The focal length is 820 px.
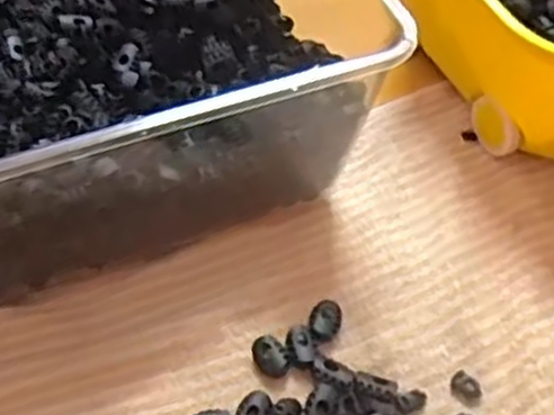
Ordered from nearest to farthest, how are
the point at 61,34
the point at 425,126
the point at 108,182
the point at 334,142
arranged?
1. the point at 108,182
2. the point at 334,142
3. the point at 61,34
4. the point at 425,126

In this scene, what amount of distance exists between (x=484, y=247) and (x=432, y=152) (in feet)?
0.247

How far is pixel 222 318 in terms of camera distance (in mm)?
463

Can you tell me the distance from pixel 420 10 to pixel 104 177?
27.6 cm

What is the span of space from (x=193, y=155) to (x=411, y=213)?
0.153m

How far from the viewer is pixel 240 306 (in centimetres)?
46.8

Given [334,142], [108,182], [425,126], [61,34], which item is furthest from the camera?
[425,126]

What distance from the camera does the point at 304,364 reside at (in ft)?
1.455

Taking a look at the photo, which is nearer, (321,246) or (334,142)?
(334,142)

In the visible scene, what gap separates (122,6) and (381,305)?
24.9 centimetres

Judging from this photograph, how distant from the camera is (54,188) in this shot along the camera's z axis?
1.270 ft

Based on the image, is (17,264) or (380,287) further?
(380,287)

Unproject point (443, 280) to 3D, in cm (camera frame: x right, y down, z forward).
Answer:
(9.4, 4.1, 48.6)

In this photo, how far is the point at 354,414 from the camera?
0.429 metres

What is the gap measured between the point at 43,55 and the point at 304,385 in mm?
244

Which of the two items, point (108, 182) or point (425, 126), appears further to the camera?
point (425, 126)

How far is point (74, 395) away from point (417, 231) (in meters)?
0.221

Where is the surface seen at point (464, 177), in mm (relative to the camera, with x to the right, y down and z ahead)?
(117, -20, 533)

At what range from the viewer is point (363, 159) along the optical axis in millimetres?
537

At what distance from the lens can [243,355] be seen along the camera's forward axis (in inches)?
17.80

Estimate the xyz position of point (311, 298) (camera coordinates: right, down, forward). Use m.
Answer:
(0.019, 0.051, 0.473)

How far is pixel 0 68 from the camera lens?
0.474 m

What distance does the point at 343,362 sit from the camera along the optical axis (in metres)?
0.451
